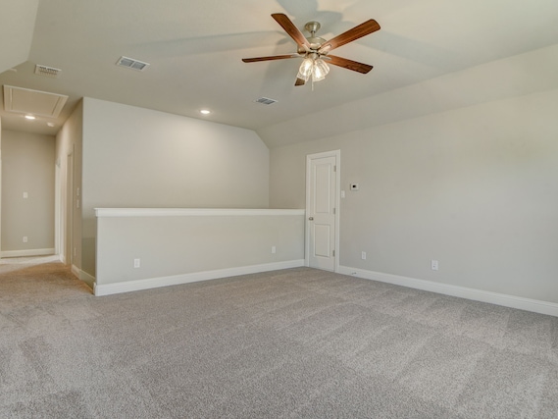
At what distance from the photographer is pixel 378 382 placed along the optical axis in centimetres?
207

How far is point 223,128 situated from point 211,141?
1.26 ft

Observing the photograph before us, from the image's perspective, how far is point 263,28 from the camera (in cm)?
280

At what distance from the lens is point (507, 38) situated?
2898 millimetres

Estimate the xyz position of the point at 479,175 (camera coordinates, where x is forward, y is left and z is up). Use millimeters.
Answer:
(3946, -2435, 418)

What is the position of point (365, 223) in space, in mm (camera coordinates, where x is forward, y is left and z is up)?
(5156, -1375, -219)

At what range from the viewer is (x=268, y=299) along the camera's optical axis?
3.87m

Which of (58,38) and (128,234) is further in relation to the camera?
(128,234)

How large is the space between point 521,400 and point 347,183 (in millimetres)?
3846

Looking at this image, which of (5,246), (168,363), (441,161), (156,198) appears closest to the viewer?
(168,363)

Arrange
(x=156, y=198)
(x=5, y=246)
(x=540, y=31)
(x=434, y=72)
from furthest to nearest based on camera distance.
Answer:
(x=5, y=246)
(x=156, y=198)
(x=434, y=72)
(x=540, y=31)

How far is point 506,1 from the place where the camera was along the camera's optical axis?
7.85 ft

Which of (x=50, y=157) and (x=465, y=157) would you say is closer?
(x=465, y=157)

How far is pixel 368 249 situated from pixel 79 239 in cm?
441

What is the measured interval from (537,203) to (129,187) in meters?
5.31

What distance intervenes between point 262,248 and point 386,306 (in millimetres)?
2489

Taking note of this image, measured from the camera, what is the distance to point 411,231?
4.59 m

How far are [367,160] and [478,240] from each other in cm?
195

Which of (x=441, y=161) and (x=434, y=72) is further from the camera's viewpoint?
(x=441, y=161)

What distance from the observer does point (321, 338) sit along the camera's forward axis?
109 inches

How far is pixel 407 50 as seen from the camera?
3137mm

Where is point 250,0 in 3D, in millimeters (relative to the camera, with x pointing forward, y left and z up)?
(2420, 215, 1570)

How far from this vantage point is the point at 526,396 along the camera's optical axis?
1948 mm
